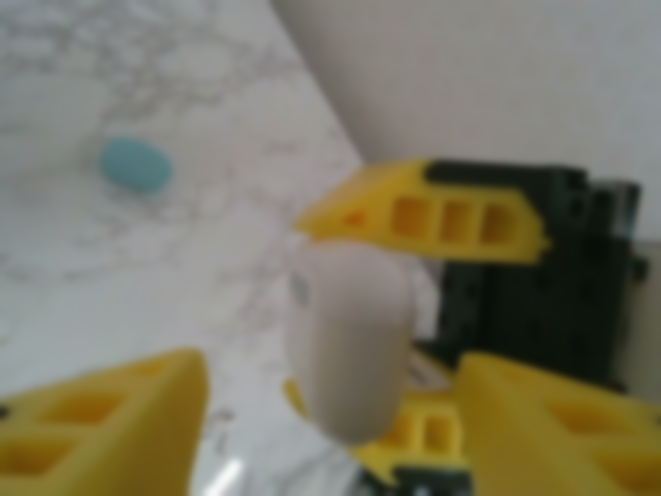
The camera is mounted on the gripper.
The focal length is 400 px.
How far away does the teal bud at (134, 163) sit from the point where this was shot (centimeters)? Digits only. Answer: 35.4
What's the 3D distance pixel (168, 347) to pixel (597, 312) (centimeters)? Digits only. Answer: 32.2
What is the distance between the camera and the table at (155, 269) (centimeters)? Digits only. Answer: 36.0
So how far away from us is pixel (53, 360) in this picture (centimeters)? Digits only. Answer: 28.3
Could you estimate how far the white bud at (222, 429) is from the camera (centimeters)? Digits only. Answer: 35.0
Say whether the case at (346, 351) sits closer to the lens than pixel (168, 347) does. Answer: yes
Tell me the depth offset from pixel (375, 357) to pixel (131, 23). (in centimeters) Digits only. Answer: 36.3
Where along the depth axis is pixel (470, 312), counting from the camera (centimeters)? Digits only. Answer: 15.1
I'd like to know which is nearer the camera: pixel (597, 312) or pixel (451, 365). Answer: pixel (597, 312)
